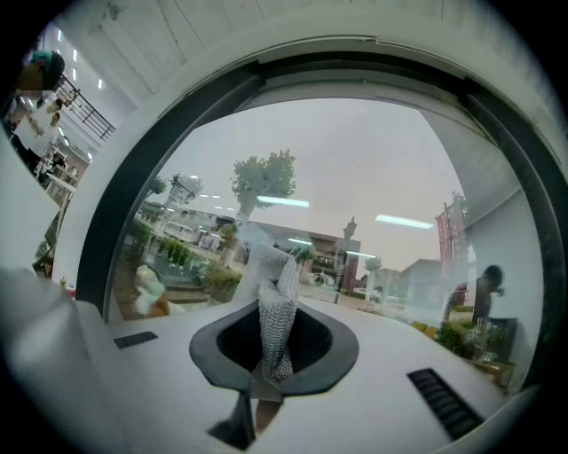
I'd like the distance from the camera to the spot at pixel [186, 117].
approximately 0.411 metres
